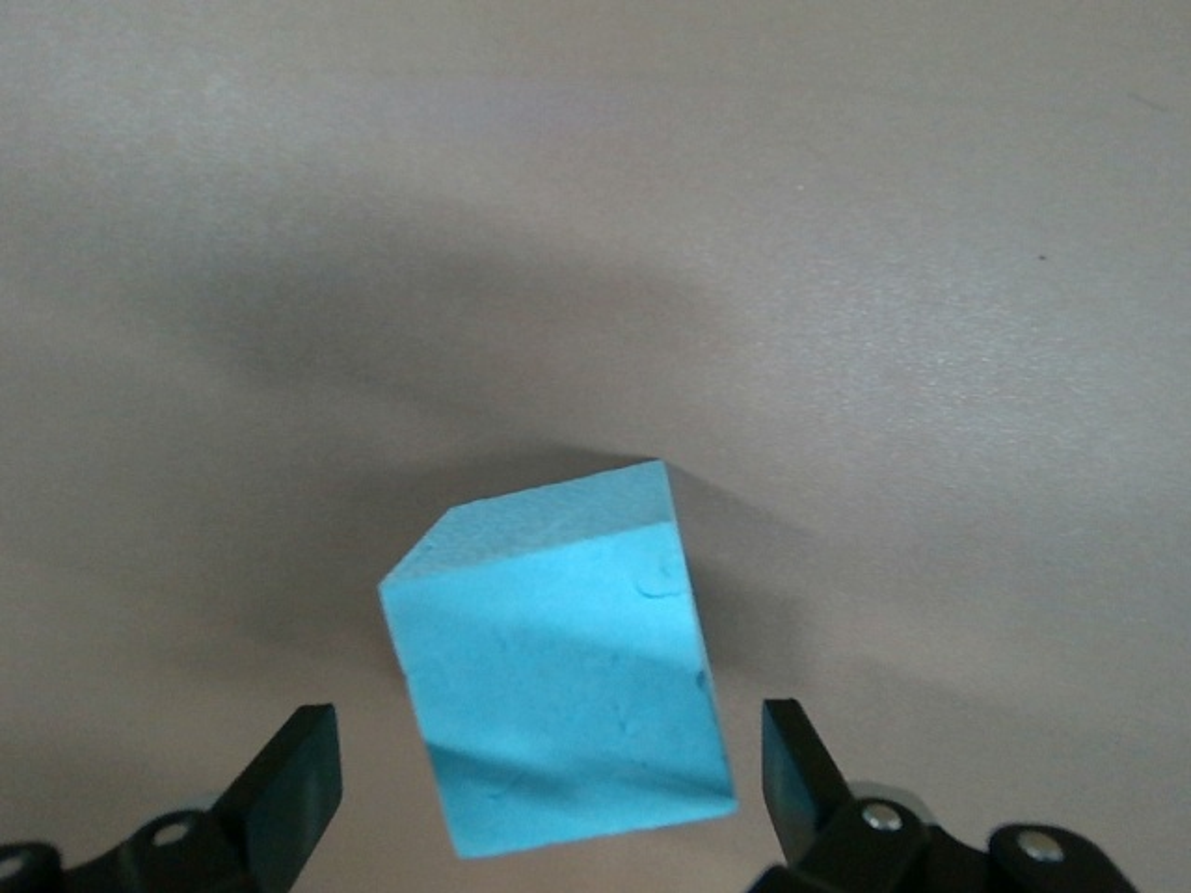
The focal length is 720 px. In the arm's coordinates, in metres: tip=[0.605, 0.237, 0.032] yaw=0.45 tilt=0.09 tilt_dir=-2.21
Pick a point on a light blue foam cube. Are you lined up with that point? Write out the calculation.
Light blue foam cube: at (561, 652)
Spot straight below the gripper: (552, 711)
Offset right in the picture ≈ 0.006 m
Offset up in the picture ≈ 0.028 m
Picture right, in the arm's axes = (cos(yaw), sin(yaw)) = (cos(0.45), sin(0.45)) = (0.900, 0.435)
Picture up, in the arm's axes = (-sin(yaw), cos(yaw)) = (-0.435, 0.900)
Move = offset right × picture right + offset up × picture up = 0.006 × (0.900, 0.435) + 0.028 × (-0.435, 0.900) = (-0.007, 0.028) m
Goal = tip + move = (0.605, 0.237) + (-0.007, 0.028) = (0.598, 0.265) m
Length of the move = √((-0.007)² + 0.028²) = 0.029 m
Lined up (within 0.02 m)? 0.029 ≥ 0.02, so no
